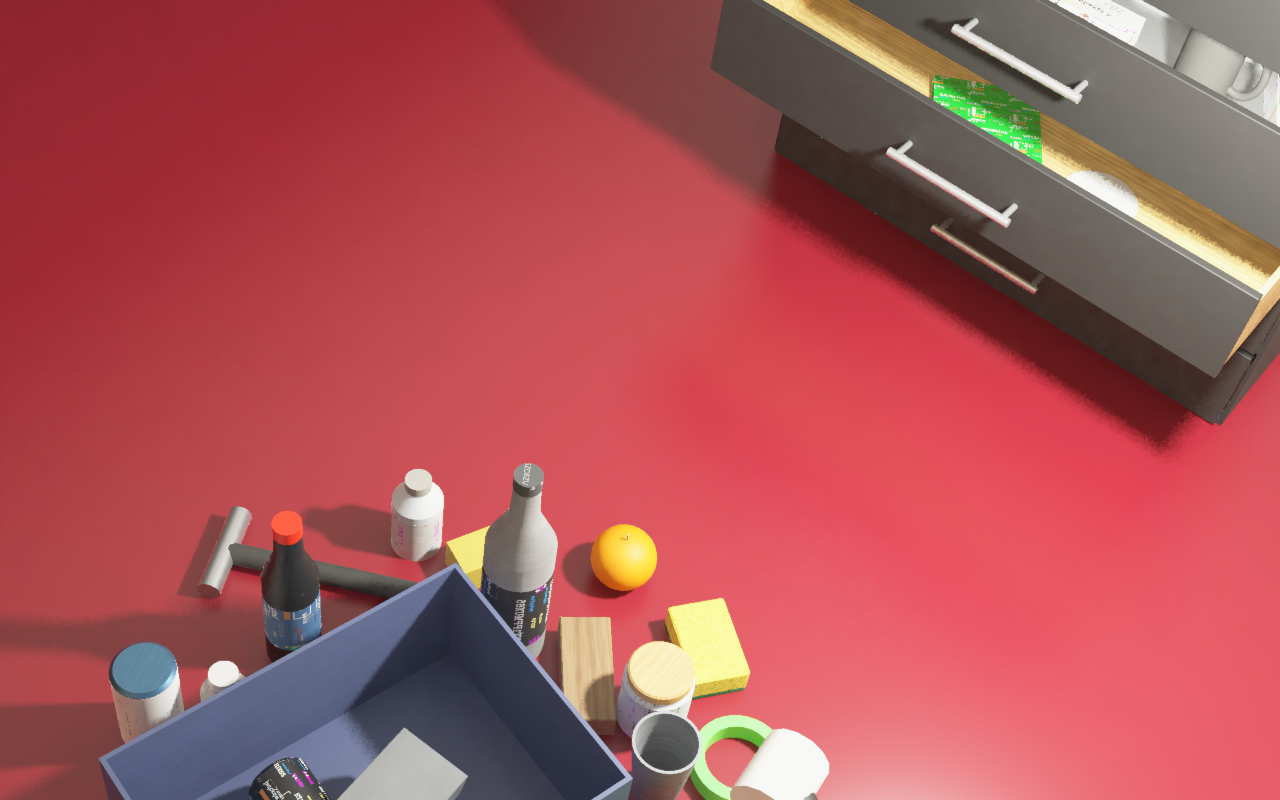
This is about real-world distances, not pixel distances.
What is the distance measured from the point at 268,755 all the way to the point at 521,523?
14.51 inches

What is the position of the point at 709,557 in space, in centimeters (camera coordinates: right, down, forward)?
(8.2, 18.6, 206.4)

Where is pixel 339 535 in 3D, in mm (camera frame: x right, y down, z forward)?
(-347, 157, 2023)

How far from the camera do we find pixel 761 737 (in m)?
1.894

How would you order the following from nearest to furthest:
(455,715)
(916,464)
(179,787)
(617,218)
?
(179,787), (455,715), (916,464), (617,218)

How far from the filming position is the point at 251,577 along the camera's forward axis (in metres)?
1.972

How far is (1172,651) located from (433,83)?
1.294 meters

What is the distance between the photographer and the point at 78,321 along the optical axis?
218.2cm

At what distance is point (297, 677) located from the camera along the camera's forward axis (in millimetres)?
1753

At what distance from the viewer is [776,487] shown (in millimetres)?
2144

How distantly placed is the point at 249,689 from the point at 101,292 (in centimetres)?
72.5

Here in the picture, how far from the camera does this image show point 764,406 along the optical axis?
7.303ft

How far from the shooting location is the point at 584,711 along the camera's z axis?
1.874m

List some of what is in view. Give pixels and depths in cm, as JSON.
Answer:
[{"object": "sponge", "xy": [709, 646], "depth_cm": 194.2}, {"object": "bottle", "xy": [417, 517], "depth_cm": 195.0}]

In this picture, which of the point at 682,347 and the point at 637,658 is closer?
the point at 637,658

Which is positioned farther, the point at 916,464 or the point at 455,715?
the point at 916,464

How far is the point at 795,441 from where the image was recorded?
2195 millimetres

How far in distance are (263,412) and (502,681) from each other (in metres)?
0.508
